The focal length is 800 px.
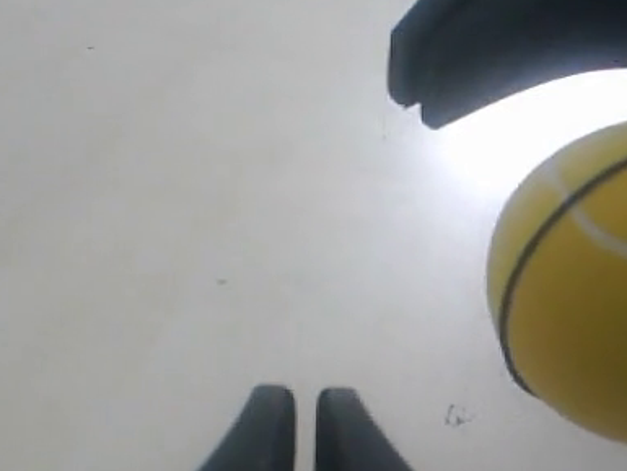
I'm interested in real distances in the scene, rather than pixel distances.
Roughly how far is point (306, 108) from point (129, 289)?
0.205 metres

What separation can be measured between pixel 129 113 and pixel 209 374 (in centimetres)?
22.3

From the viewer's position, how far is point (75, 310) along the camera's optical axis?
345mm

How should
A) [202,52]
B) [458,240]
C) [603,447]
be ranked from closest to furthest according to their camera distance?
1. [603,447]
2. [458,240]
3. [202,52]

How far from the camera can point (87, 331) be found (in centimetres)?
33.5

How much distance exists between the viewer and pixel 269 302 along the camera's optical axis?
360mm

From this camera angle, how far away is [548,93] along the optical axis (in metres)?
0.563

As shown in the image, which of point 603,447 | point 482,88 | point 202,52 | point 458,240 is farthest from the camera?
point 202,52

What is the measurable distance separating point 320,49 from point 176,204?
22.5 centimetres

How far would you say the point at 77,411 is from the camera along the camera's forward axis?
300mm

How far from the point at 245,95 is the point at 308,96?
42 millimetres

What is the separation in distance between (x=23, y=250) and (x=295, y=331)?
13.4cm

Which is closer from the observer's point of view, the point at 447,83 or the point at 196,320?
the point at 447,83

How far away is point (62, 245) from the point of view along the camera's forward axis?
1.247 ft

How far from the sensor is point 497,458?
0.301m

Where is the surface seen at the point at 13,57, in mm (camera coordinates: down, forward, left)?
(-116, 534, 196)

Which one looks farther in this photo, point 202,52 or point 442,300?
point 202,52

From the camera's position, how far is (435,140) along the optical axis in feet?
1.626

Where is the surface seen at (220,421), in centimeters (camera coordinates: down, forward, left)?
(7.1, 30.3, 3.5)

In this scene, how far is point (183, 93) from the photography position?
517 mm

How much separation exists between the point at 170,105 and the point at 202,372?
0.753 feet

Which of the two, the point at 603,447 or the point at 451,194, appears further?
the point at 451,194

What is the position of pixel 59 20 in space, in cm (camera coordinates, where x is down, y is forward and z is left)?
(-15.5, 58.9, 18.4)
